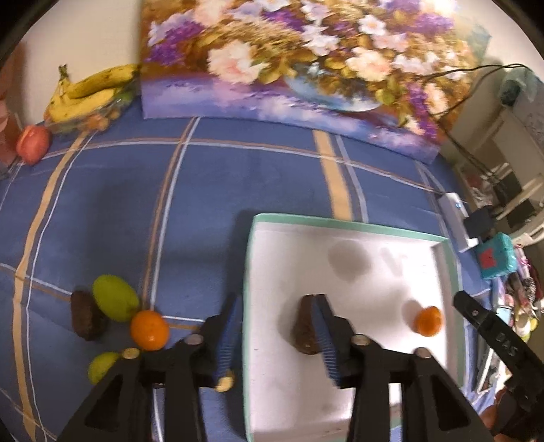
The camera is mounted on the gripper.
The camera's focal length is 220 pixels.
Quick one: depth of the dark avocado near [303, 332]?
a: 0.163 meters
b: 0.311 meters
a
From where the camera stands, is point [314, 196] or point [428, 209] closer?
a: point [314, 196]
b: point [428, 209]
a
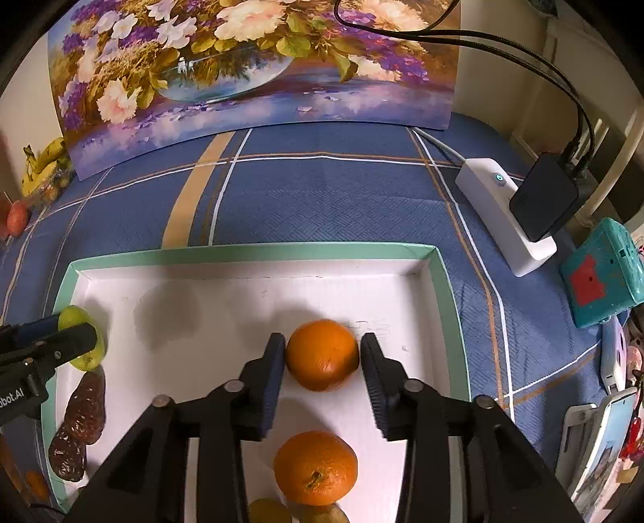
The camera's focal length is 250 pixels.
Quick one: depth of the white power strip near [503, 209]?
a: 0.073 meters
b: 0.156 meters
b
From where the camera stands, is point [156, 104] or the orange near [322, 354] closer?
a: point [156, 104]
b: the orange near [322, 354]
b
